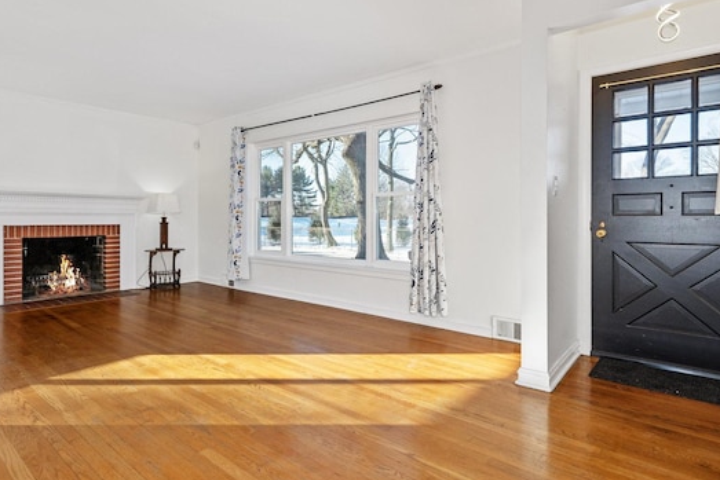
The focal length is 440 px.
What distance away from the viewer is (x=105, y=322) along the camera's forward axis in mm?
4328

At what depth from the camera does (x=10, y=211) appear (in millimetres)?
4968

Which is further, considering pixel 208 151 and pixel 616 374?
pixel 208 151

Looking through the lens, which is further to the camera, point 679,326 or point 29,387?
point 679,326

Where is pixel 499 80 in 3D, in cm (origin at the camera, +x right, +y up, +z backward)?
(120, 139, -389)

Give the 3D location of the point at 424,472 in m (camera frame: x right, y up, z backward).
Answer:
(0.27, -0.98, -1.94)

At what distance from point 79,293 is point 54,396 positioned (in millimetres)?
3733

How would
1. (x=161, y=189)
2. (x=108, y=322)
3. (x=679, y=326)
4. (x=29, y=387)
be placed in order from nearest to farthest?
(x=29, y=387)
(x=679, y=326)
(x=108, y=322)
(x=161, y=189)

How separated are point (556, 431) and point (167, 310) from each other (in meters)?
4.09

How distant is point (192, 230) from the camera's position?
22.7 feet

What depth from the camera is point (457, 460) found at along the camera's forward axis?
2042 millimetres

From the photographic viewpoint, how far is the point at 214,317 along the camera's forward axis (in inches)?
182

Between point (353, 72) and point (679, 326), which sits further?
point (353, 72)

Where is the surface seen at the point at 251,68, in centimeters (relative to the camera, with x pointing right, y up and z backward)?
(-109, 172, -430)

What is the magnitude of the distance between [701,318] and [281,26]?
364 centimetres

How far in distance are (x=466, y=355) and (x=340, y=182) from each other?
2.56m

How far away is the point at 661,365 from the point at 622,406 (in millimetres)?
908

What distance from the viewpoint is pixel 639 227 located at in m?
3.33

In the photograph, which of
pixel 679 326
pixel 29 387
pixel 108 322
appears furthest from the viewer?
pixel 108 322

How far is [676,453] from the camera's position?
84.5 inches

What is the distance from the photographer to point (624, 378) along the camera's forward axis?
120 inches

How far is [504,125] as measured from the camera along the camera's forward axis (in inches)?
153

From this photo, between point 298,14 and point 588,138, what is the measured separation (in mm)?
2387
